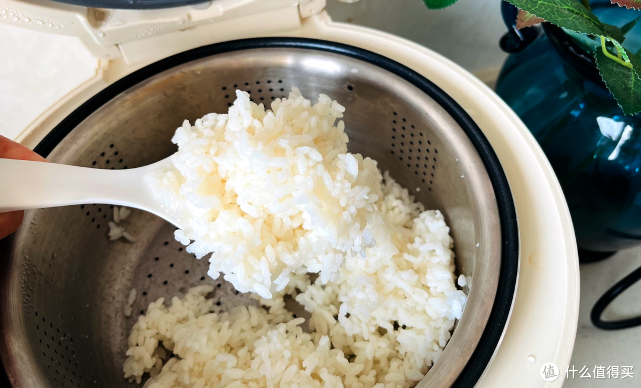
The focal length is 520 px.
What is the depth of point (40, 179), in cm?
17.0
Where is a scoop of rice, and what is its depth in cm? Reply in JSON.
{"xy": [270, 191], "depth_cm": 17.0}
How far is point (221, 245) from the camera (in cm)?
17.4
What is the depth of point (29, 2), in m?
0.183
